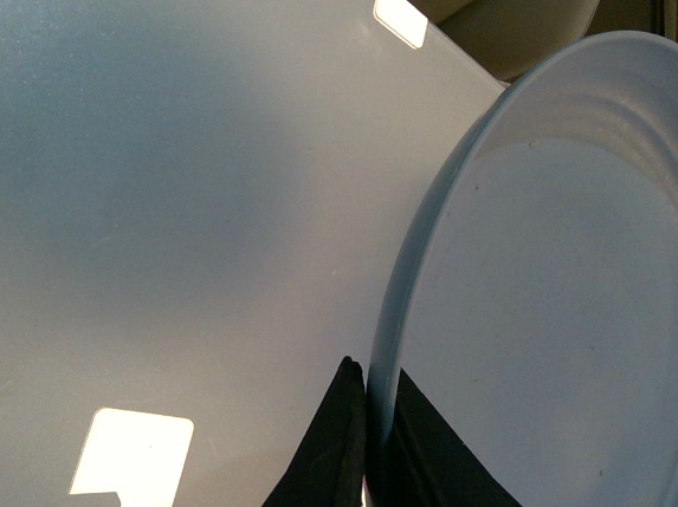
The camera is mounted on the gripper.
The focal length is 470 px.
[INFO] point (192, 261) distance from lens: 34 cm
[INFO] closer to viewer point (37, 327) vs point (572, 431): point (572, 431)
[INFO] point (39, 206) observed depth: 28 cm
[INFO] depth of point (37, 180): 28 cm
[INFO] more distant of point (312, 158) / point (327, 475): point (312, 158)
